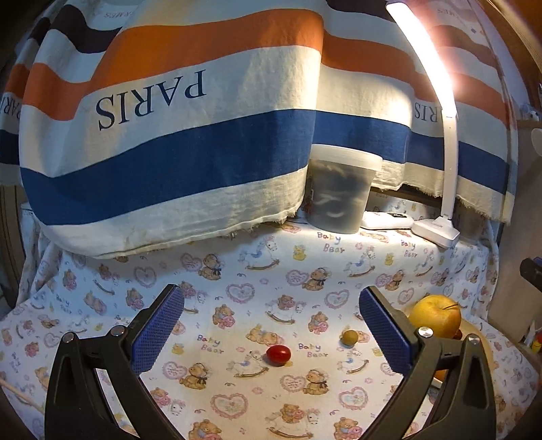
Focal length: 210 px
Does the cherry tomato at pixel [278, 354] appear deeper in the image than the lidded tub at pixel [340, 190]? No.
How far from the camera would you say the teddy-print cloth at pixel [237, 278] is in inches? A rough figure will do. Leave out the unit. 10
Report the depth value at point [303, 339]. (in inches) A rough figure will do. Leave out the unit. 10
Out of point [128, 332] and point [375, 113], which is closer in? point [128, 332]
Now determine: the lit white lamp at pixel [437, 232] or point [206, 199], which is farther from the camera? lit white lamp at pixel [437, 232]
